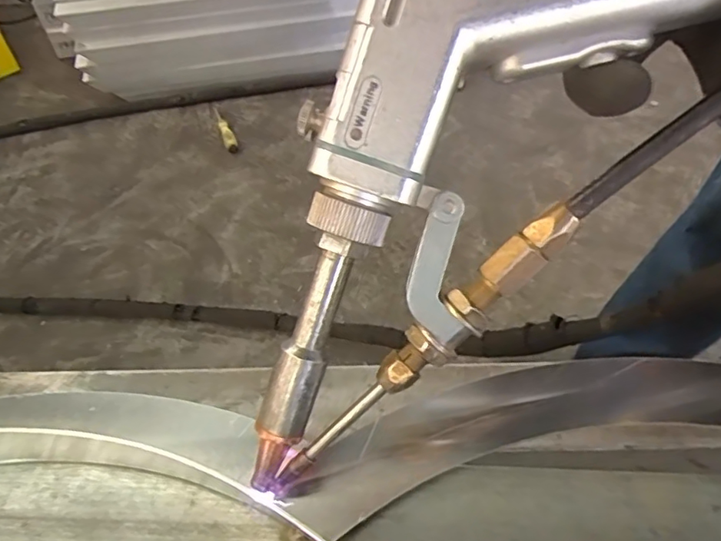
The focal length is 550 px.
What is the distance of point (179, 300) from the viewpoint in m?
1.066

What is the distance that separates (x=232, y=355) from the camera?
0.988 meters

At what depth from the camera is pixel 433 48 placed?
0.158 m

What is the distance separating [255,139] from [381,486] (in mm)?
1250

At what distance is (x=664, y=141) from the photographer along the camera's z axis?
170 millimetres

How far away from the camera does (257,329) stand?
1.012 metres

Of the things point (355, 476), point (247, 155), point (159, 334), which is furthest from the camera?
point (247, 155)

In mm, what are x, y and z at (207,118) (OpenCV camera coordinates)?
(-401, -399, 1436)

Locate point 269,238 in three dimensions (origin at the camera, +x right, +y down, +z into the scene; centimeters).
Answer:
(-19.3, -6.8, 116.1)

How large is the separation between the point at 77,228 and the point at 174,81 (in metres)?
0.493

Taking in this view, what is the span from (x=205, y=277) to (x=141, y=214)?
259 mm

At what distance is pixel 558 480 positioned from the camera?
0.213 m

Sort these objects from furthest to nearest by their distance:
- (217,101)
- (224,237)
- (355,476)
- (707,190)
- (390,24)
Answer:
1. (217,101)
2. (224,237)
3. (707,190)
4. (355,476)
5. (390,24)

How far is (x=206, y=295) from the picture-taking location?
3.519 feet

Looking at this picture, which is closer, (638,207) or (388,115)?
(388,115)

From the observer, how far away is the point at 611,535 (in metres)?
0.199

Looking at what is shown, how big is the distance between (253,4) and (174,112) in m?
0.363

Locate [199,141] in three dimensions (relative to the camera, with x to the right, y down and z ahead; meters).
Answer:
(-0.402, -0.321, 1.363)

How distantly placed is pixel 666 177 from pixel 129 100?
1.393 m

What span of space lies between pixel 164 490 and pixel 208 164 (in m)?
1.199

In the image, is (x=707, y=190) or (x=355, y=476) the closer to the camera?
(x=355, y=476)

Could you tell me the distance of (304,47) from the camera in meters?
1.478

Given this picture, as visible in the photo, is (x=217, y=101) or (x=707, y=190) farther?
(x=217, y=101)
